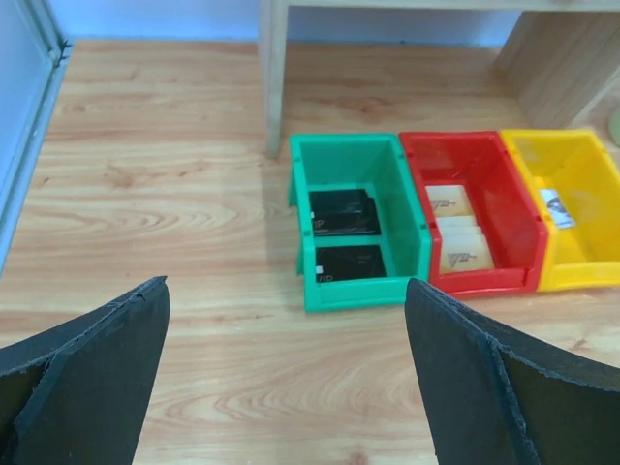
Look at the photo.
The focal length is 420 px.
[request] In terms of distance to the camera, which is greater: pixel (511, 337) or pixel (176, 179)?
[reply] pixel (176, 179)
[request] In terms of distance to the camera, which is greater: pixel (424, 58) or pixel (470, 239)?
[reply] pixel (424, 58)
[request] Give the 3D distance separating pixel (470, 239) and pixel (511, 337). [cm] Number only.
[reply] 41
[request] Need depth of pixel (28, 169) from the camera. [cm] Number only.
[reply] 50
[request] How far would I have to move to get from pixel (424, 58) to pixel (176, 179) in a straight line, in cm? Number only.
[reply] 44
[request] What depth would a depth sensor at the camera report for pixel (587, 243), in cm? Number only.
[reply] 51
